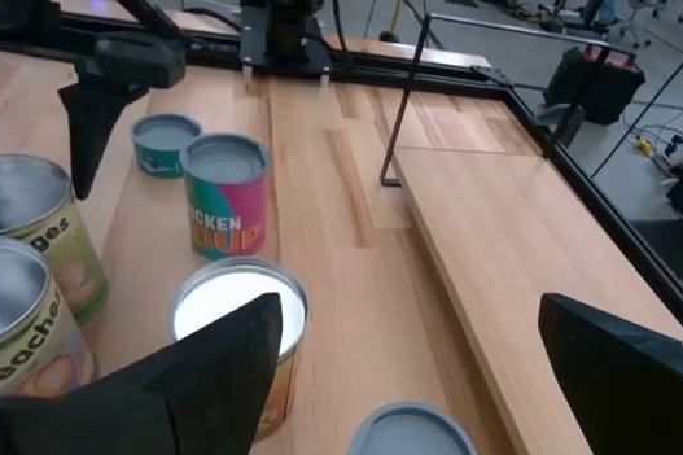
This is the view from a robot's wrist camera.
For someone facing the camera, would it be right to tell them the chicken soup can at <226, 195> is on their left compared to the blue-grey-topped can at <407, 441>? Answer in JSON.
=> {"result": "no"}
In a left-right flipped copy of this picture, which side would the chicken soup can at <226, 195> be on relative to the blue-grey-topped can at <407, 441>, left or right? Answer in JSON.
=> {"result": "right"}
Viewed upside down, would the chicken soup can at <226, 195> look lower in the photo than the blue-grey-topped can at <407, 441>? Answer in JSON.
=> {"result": "yes"}
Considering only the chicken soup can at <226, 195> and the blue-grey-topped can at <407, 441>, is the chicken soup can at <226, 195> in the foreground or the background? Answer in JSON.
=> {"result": "the background"}
